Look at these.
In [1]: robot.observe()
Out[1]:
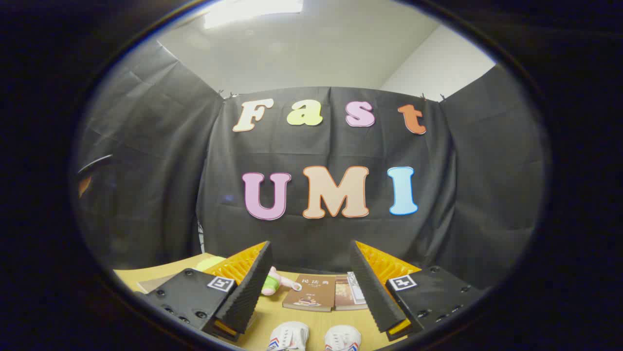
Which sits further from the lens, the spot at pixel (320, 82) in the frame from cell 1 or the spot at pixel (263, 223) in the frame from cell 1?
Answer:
The spot at pixel (320, 82) in the frame from cell 1.
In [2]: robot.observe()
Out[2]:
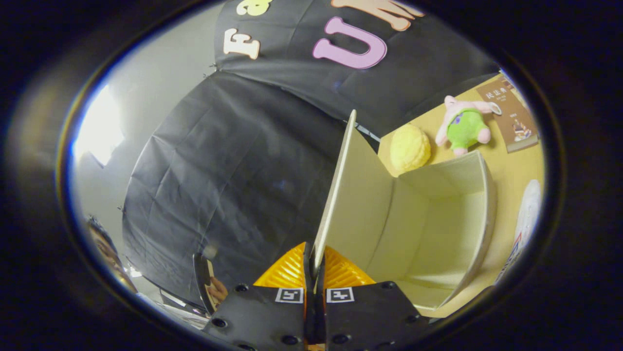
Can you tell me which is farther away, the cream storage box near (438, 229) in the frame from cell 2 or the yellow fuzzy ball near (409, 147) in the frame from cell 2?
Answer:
The yellow fuzzy ball.
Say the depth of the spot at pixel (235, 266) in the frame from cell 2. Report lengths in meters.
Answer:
0.588 meters.
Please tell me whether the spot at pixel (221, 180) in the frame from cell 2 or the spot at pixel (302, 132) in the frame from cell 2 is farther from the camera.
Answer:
The spot at pixel (302, 132) in the frame from cell 2.
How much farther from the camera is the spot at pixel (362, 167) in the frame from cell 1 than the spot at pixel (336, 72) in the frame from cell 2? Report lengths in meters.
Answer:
0.286 meters.
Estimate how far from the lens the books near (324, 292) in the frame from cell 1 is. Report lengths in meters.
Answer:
0.469 meters.
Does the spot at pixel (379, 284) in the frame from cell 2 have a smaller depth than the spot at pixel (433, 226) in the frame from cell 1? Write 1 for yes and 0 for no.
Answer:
1
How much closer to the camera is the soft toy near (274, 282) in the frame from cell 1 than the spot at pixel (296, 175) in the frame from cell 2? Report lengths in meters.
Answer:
0.301 meters.
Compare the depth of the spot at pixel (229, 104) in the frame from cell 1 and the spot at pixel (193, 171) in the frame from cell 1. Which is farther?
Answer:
The spot at pixel (229, 104) in the frame from cell 1.
